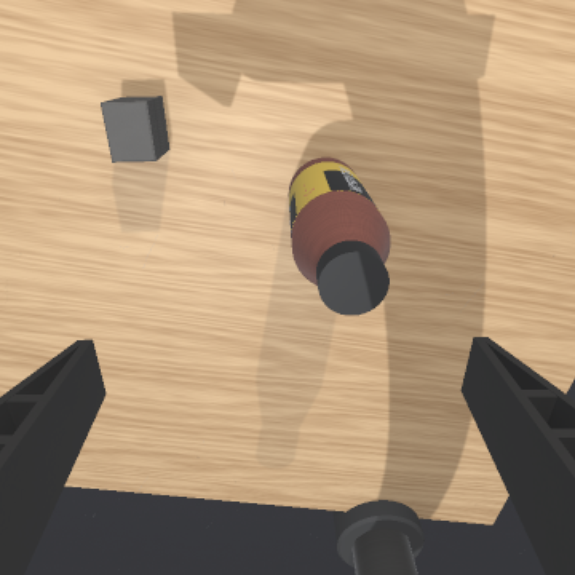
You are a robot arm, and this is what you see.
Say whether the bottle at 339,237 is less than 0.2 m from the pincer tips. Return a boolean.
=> True
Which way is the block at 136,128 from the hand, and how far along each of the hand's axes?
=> Head 0.083 m to the left, 0.031 m up and 0.175 m forward.
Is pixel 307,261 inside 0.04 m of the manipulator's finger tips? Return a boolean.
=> False
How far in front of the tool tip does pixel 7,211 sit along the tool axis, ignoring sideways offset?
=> I'd say 0.212 m.
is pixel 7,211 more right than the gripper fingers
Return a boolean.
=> False
